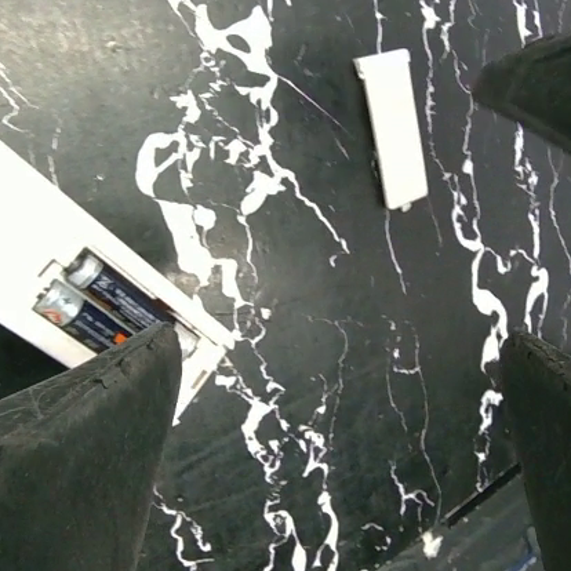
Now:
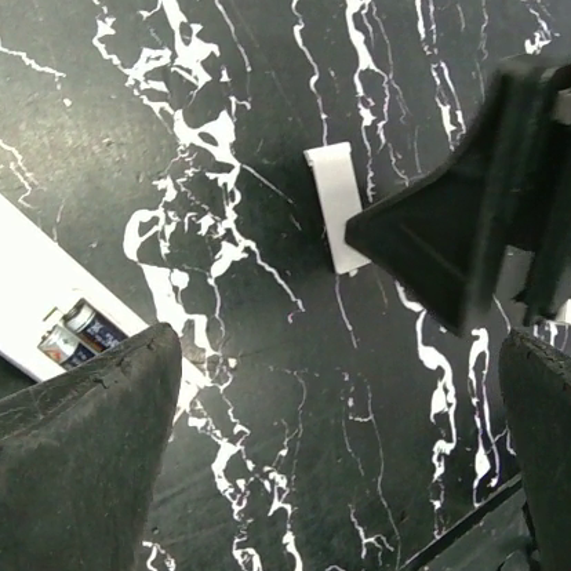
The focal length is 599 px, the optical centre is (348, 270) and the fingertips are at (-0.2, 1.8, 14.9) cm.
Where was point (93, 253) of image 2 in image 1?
[99, 187]
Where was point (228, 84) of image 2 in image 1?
out of view
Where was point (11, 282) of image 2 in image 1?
out of view
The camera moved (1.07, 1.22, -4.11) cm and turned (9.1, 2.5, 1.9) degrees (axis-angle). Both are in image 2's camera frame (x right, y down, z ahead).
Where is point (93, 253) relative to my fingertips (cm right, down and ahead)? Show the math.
In image 1: (99, 187)
Lens distortion: small
Corrected for the turn = (99, 187) rotated by (-9.1, -2.5, -1.9) degrees = (69, 291)
Shift in y = 291 − 253 = 38 px
Pixels from centre = 291 − 270 = 21 px
Depth = (focal length × move down − pixels from centre × move ahead) / shift = (599 × 1.22 − 21 × (-4.11)) / 38 = (730.78 − (-86.31)) / 38 = 817.09 / 38 = 21.5 cm
Right of the camera = (x − centre x) × depth / focal length = (93 − 348) × 21.5 / 599 = -9.2 cm
Down from the camera = (y − centre y) × depth / focal length = (253 − 270) × 21.5 / 599 = -0.6 cm
Offset = (right, down, depth) − fingertips = (-9.2, -0.6, 21.5) − (-0.2, 1.8, 14.9) = (-9.0, -2.4, 6.6) cm
Between the fingers? no
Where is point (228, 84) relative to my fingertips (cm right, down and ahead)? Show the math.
In image 1: out of view, so can't triangulate
Depth by eye ≈ 25.4 cm
Right of the camera = (x − centre x) × depth / focal length = (228 − 348) × 25.4 / 599 = -5.1 cm
Down from the camera = (y − centre y) × depth / focal length = (84 − 270) × 25.4 / 599 = -7.9 cm
Offset = (right, down, depth) − fingertips = (-5.1, -7.9, 25.4) − (-0.2, 1.8, 14.9) = (-4.9, -9.7, 10.5) cm
Between the fingers? no
